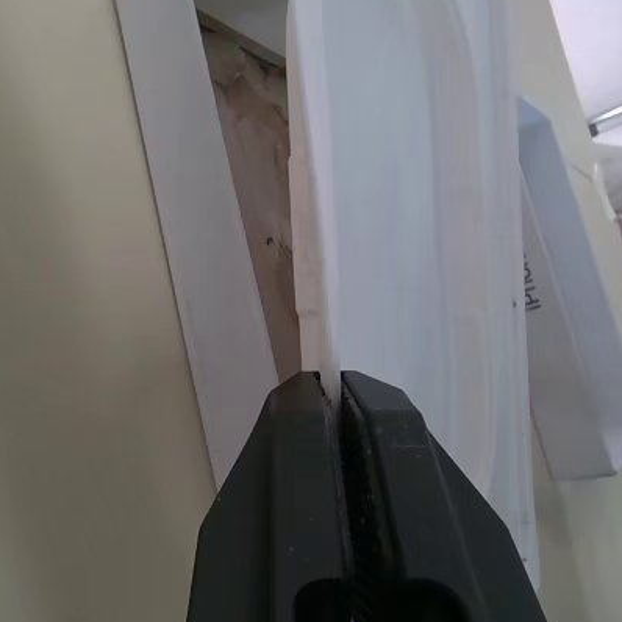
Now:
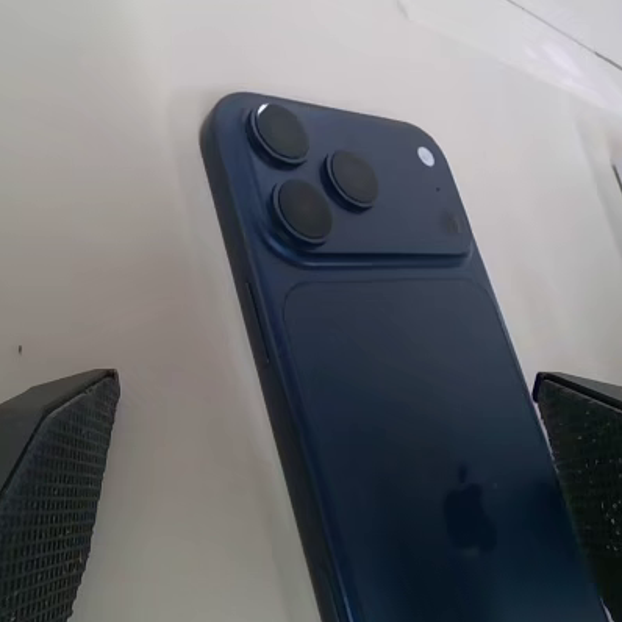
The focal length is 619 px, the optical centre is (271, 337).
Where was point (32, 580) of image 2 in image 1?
on the gripper
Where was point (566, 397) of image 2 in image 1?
on the gripper
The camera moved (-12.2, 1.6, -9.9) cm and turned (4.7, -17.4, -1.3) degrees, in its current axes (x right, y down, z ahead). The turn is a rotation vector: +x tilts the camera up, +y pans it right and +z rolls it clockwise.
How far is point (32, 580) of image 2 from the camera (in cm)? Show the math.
Match in image 1: it moves with the camera, so can't triangulate
Estimated depth ≈ 6.9 cm
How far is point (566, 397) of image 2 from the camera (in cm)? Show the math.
Match in image 1: it moves with the camera, so can't triangulate
Estimated depth ≈ 9.4 cm
